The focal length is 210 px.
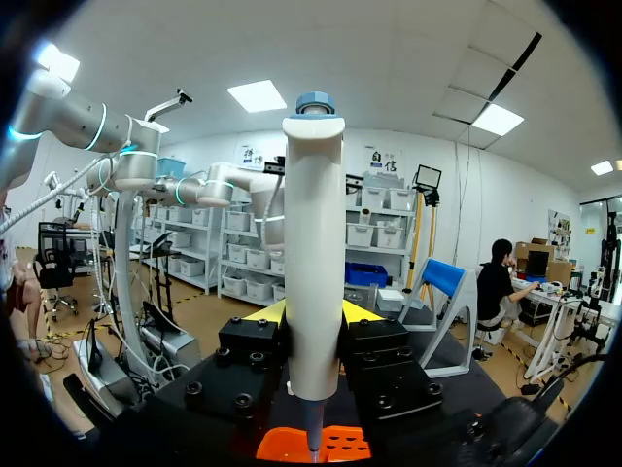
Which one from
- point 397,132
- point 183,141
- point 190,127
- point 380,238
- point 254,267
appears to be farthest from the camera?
point 183,141

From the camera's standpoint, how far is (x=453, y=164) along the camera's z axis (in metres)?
2.446

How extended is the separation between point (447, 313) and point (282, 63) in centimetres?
221.9

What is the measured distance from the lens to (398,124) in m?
2.419

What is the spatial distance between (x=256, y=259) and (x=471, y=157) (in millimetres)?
3486

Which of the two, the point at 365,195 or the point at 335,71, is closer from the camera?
the point at 335,71

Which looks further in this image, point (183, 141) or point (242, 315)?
point (183, 141)

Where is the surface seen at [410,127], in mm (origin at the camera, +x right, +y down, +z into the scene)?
(1353, -1406, 2438)

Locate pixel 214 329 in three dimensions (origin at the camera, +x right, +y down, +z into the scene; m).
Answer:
(-1.008, 1.020, 1.690)

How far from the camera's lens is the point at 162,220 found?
9.265 ft

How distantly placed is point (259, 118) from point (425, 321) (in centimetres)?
313.0

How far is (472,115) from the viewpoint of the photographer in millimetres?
1665

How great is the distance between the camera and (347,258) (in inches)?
107.23

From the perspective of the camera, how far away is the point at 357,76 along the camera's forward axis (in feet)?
5.328

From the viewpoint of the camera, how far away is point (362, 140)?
2.728 meters

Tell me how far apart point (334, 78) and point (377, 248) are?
1.867m

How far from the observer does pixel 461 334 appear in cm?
177.6
